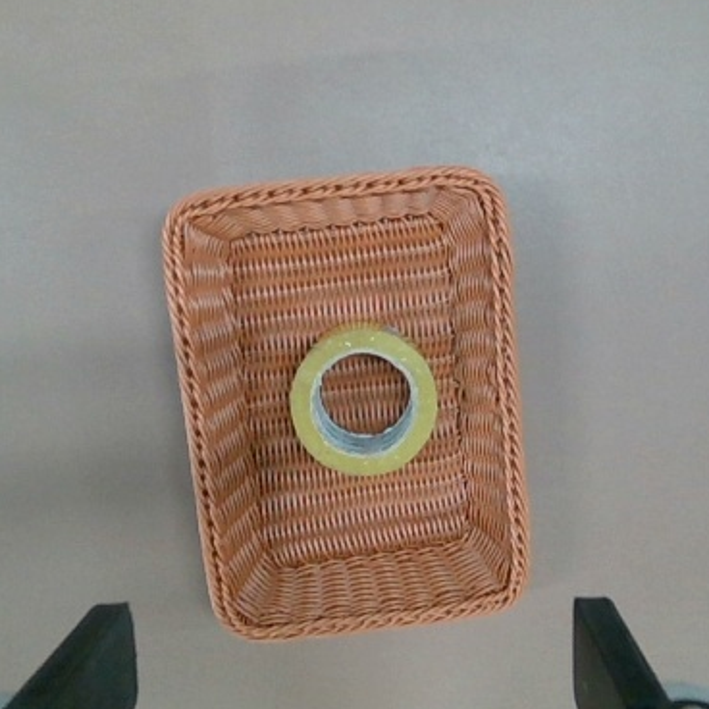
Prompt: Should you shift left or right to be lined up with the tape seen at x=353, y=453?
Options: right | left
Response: left

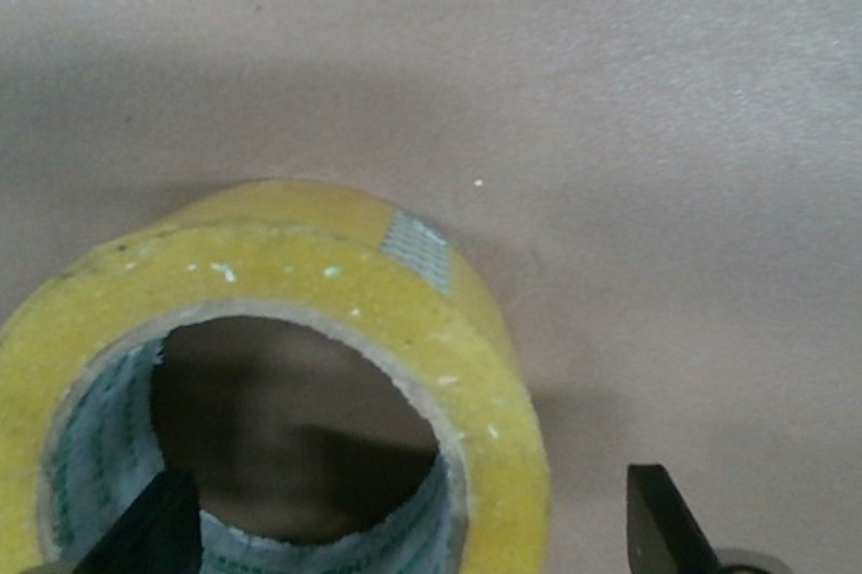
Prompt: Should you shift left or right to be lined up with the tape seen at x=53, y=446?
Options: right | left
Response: left

